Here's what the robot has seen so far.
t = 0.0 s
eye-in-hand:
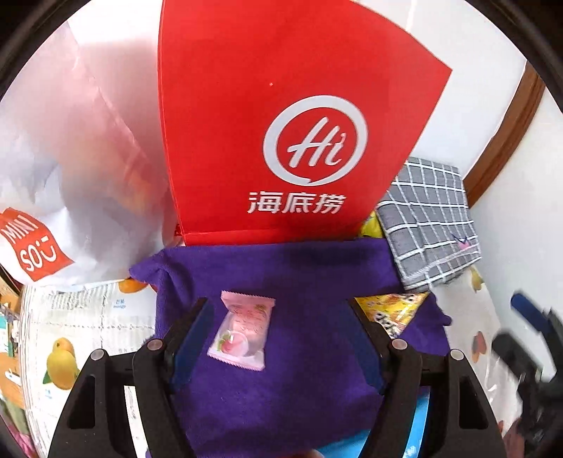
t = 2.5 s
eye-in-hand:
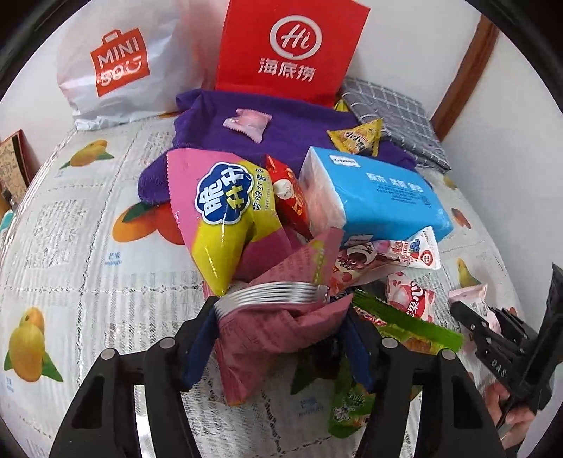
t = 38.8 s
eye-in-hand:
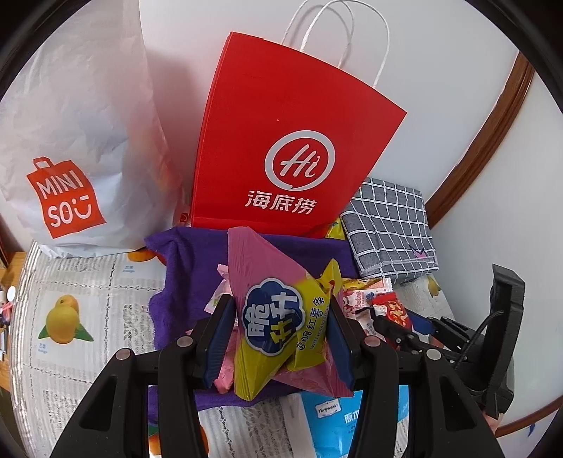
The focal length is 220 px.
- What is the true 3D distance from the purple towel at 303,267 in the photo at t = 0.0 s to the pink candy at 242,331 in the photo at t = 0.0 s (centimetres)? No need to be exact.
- 10 cm.
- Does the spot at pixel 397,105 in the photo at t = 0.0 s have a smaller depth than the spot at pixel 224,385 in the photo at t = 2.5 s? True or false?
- False.
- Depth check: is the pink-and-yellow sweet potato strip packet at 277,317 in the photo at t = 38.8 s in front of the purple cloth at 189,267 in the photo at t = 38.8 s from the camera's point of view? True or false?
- True.
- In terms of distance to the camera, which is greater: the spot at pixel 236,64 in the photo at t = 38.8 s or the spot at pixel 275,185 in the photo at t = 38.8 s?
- The spot at pixel 275,185 in the photo at t = 38.8 s.
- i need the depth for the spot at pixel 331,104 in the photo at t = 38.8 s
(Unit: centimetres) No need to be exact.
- 18 cm.
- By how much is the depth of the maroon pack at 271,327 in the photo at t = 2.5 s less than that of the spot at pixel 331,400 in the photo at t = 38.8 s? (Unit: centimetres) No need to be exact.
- 8 cm.
